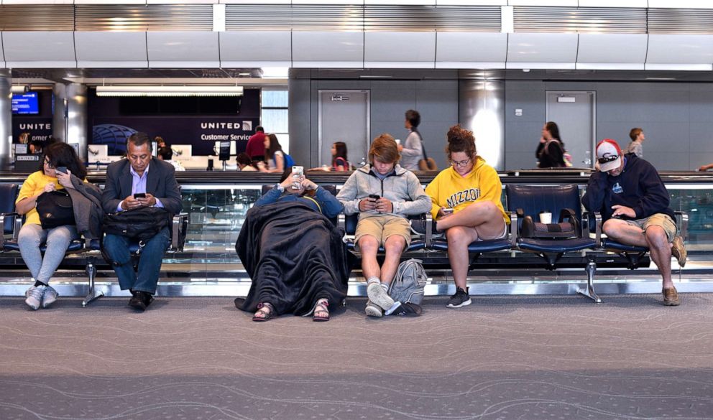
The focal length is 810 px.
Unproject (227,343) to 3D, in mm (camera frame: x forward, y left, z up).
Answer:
(4242, 676, -701)

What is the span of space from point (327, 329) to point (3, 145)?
9534mm

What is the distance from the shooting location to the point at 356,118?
13.6 m

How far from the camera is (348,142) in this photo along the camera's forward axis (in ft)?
44.6

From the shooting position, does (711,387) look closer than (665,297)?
Yes

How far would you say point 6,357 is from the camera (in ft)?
12.8

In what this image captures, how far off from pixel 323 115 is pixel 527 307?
8489mm

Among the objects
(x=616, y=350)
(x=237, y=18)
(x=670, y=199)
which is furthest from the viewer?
(x=237, y=18)

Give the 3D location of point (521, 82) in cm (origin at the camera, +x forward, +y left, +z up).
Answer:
(1322, -269, 208)

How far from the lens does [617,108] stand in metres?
13.8

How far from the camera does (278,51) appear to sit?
1152 cm

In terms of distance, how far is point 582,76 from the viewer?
1338 cm

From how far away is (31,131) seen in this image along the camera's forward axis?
17.3 metres

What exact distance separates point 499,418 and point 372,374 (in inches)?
32.2

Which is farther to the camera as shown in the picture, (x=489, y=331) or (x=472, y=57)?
(x=472, y=57)

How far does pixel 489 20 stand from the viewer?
457 inches

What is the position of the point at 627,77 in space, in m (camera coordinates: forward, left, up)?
(13.31, -4.46, 2.19)

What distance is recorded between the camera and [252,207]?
5688 mm

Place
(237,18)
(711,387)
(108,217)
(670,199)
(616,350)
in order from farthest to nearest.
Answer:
(237,18)
(670,199)
(108,217)
(616,350)
(711,387)

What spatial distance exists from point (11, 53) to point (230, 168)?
4.28 metres

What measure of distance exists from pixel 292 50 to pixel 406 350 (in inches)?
319

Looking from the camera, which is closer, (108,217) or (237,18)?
(108,217)

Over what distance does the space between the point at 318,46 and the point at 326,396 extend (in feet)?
29.2
